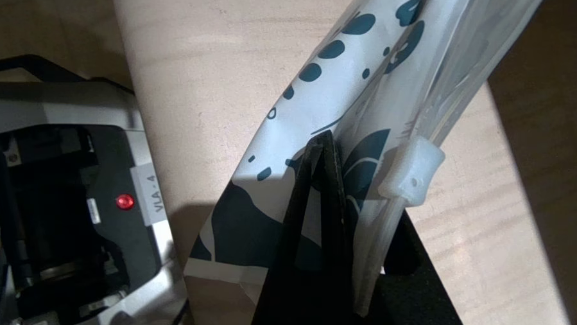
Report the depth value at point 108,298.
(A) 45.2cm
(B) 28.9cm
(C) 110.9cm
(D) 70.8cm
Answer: (D) 70.8cm
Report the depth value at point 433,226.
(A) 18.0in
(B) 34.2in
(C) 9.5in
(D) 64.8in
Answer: (C) 9.5in
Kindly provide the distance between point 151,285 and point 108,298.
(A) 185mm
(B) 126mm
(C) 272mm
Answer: (B) 126mm
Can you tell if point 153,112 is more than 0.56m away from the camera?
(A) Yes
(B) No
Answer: (B) No
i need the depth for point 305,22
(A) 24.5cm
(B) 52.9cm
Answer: (A) 24.5cm
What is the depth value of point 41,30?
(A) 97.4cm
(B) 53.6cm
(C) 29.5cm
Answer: (A) 97.4cm
